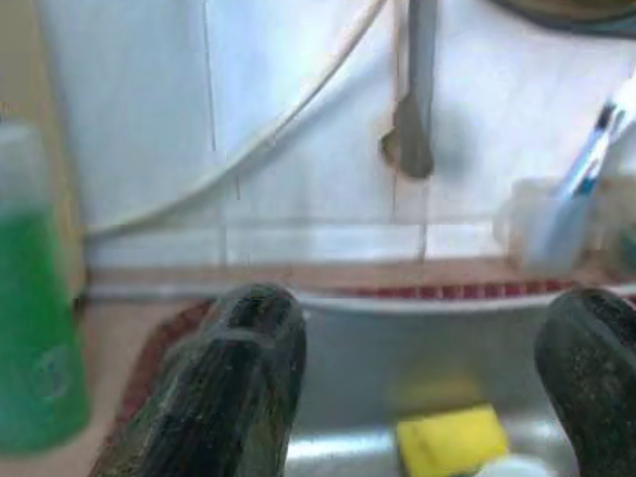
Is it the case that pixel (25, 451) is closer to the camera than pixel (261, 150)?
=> Yes
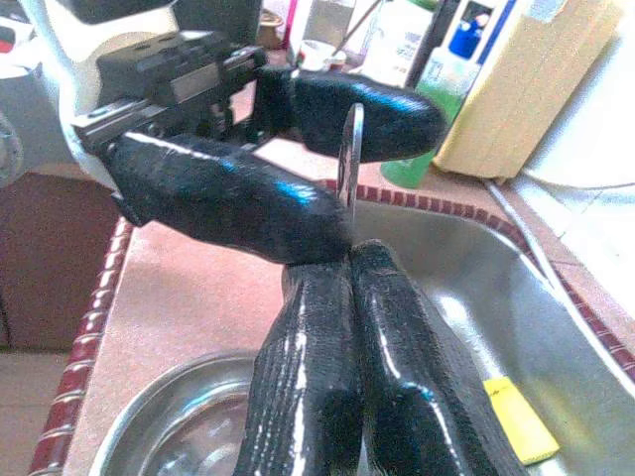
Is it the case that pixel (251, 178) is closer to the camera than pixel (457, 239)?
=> Yes
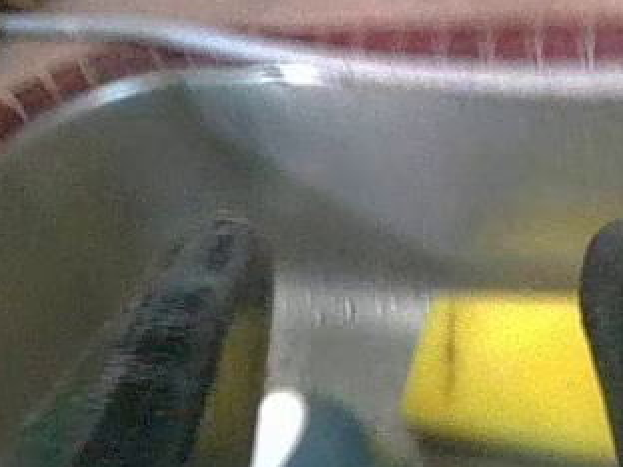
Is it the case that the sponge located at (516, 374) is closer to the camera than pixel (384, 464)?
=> No
